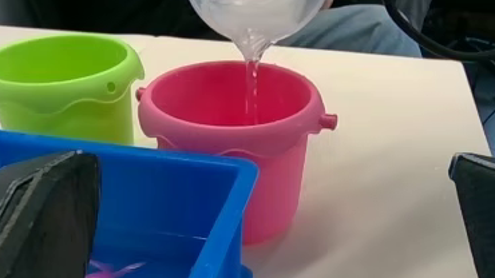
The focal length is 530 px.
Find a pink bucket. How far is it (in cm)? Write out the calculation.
Location: (193, 106)
Edges: (190, 66), (300, 186)
Size in pixels = √((300 − 190)² + (186 − 66)²) = 163 px
Actual size ≈ 11.1 cm
Distance = focal length × actual size / size in pixels = 530 × 11.1 / 163 = 36.1 cm
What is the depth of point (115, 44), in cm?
39.3
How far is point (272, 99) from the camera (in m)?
0.36
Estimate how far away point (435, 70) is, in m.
0.60
